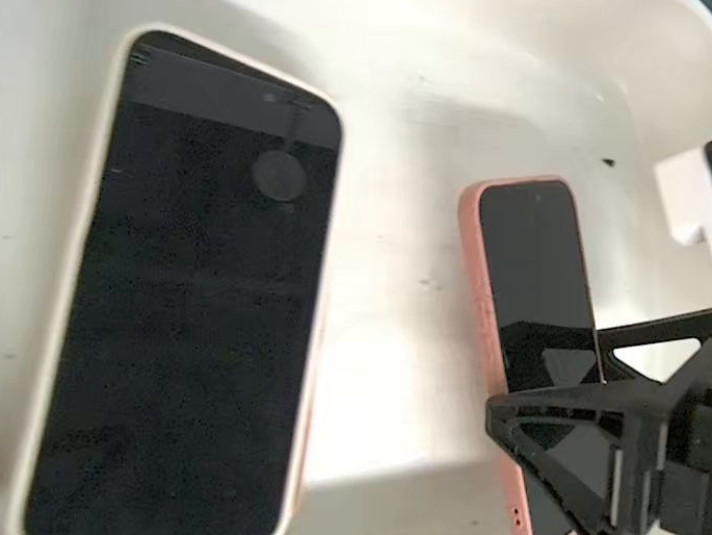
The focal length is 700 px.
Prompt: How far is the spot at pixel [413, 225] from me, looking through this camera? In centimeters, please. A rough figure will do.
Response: That's 32 centimeters.

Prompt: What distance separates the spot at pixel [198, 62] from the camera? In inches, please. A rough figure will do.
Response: The spot at pixel [198, 62] sits about 10 inches away.

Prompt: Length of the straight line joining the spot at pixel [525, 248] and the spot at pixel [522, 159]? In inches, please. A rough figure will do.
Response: Roughly 3 inches in a straight line.

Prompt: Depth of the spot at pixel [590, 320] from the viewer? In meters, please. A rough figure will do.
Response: It's 0.30 meters away.

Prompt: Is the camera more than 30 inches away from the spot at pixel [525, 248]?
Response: no

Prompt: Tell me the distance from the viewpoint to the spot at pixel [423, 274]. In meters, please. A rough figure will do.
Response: Its depth is about 0.32 meters.

